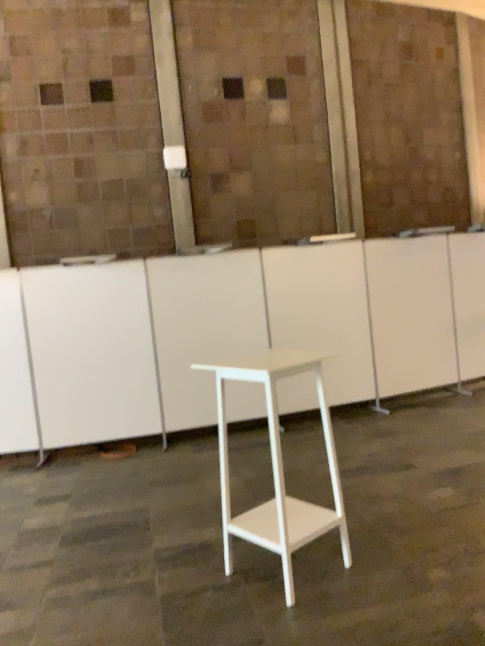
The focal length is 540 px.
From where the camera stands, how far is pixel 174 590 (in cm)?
289

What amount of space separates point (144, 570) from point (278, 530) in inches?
34.6

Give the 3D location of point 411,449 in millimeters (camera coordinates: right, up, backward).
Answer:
(1489, -1166, -4746)

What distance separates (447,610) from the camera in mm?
2502

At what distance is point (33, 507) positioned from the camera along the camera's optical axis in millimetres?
4309

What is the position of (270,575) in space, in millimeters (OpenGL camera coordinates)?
(158, -1418, -2965)

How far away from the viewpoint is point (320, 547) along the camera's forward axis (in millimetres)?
3186

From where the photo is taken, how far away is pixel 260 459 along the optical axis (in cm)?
487

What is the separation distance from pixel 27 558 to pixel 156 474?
1.48m

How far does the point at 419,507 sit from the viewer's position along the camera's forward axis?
11.8ft

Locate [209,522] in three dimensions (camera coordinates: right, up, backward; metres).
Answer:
(-0.22, -1.41, -3.71)

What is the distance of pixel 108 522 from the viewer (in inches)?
152

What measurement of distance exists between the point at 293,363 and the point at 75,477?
2953mm

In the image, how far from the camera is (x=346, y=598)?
8.81 ft

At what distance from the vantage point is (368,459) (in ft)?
15.0
